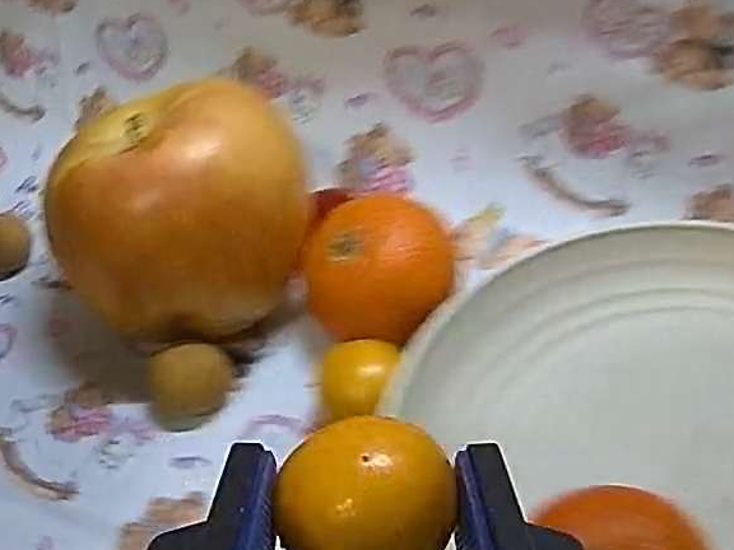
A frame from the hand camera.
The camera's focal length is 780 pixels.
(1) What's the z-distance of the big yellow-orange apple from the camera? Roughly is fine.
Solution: 21 cm.
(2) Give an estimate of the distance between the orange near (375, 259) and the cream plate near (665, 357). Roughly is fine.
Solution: 10 cm.
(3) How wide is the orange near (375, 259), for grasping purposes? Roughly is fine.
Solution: 5 cm.
